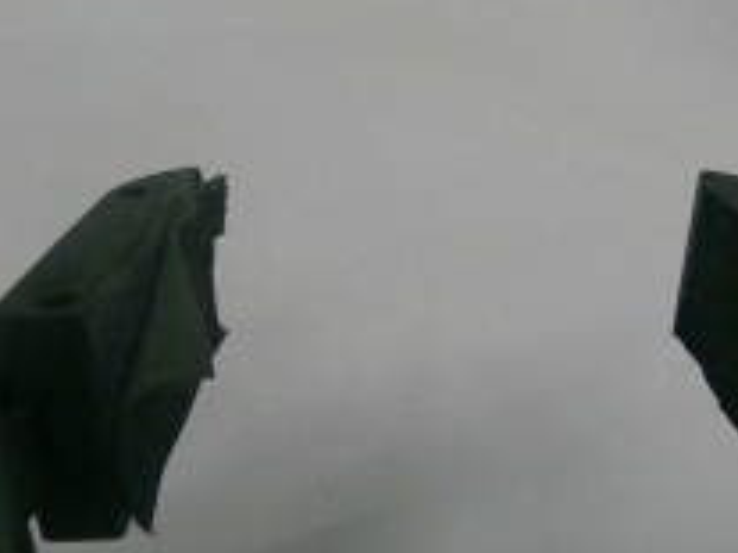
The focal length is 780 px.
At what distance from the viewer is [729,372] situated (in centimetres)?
9.5

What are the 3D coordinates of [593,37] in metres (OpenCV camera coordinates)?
(0.070, -0.075, 0.238)

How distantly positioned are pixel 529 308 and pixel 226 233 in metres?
0.066

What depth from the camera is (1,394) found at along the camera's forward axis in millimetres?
76

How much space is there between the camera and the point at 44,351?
0.075 metres

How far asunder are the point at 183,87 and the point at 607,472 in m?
0.136

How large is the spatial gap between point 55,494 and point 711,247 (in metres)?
0.082

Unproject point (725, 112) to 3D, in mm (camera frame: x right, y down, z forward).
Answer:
(105, -48, 221)

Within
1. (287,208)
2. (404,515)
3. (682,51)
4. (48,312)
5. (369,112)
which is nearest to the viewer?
(48,312)

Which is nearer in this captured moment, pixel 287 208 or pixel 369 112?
pixel 287 208

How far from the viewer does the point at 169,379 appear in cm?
9.3

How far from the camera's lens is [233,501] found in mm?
129

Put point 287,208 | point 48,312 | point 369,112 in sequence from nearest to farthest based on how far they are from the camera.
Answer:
point 48,312 → point 287,208 → point 369,112

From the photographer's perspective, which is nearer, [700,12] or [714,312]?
[714,312]

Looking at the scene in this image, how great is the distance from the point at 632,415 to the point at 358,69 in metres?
0.117

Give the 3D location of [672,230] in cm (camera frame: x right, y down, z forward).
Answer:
(7.4, -1.1, 18.5)

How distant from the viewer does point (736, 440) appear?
14.8 centimetres

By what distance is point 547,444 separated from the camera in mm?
143

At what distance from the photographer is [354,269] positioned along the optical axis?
0.165m

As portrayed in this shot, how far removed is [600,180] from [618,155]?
1.3cm

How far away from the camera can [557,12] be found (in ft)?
0.805

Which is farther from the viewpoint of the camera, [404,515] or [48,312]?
[404,515]

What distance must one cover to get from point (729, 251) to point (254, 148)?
0.120 metres
